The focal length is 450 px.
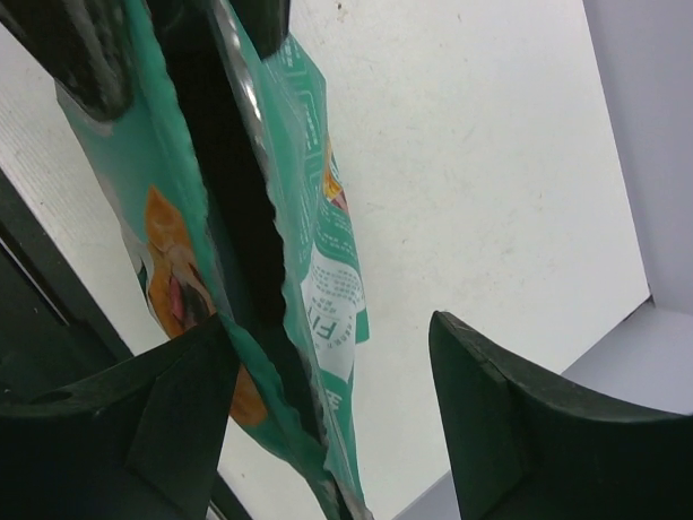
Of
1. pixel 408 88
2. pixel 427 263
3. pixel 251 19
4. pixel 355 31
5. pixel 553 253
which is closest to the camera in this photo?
pixel 251 19

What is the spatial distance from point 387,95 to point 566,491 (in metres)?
0.486

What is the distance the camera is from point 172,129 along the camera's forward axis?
92mm

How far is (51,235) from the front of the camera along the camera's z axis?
0.386 m

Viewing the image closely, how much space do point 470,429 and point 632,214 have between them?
746 millimetres

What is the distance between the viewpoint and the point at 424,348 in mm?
569

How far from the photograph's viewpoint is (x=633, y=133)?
644 mm

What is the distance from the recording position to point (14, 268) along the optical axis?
1.239ft

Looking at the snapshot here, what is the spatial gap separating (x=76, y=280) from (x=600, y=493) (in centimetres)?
44.1

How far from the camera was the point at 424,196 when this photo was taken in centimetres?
53.6

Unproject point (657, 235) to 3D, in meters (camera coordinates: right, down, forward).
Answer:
(0.493, -0.039, 0.701)

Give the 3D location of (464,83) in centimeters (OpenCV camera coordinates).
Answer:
(14.2, -21.4, 53.6)

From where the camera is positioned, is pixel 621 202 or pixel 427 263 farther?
pixel 621 202

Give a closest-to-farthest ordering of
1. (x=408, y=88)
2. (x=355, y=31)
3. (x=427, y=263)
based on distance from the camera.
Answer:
(x=355, y=31) < (x=408, y=88) < (x=427, y=263)

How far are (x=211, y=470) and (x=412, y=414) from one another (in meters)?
0.500

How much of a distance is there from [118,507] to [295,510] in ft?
1.732

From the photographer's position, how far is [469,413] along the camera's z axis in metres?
0.103

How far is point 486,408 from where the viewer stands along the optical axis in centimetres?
9.2

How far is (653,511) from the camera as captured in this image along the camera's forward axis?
4.9 centimetres

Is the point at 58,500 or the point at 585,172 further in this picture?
the point at 585,172

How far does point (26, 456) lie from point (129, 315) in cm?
41.1

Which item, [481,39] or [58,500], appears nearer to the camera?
[58,500]

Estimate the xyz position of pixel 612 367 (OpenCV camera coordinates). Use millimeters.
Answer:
(424, 172, 705)
